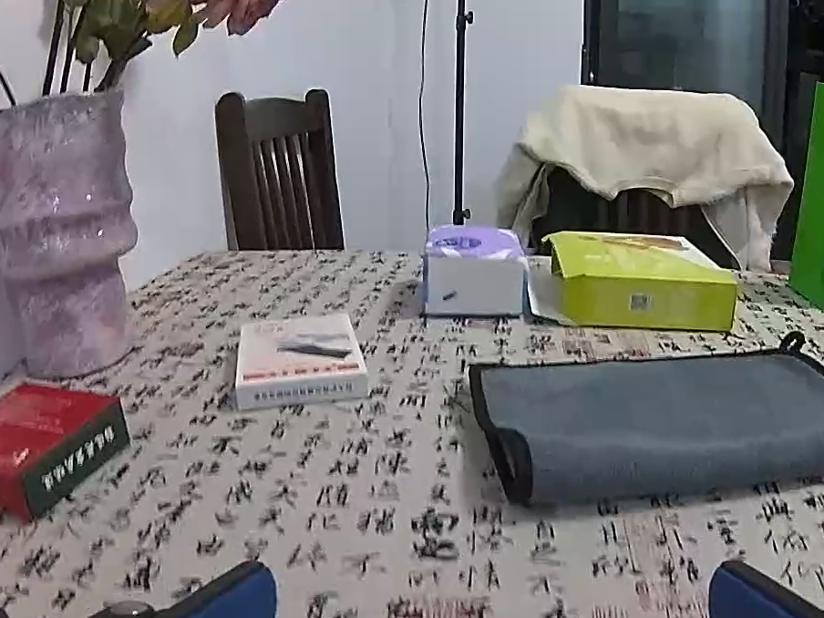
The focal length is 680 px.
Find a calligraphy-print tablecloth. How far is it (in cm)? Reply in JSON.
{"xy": [407, 568], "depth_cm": 32.2}
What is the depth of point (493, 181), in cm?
194.8
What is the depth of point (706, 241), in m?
1.55
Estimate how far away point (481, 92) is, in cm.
183.6
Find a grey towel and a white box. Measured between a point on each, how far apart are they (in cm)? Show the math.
Grey towel: at (690, 427), depth ≈ 41.8 cm
White box: at (303, 363), depth ≈ 49.1 cm
Difference across the image ≈ 26.9 cm
Depth difference = 49.1 - 41.8 = 7.3 cm
Distance = √(difference across the image² + depth difference²) = √(26.9² + 7.3²) = 27.9 cm
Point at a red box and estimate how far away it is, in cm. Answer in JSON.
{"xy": [29, 449], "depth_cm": 33.6}
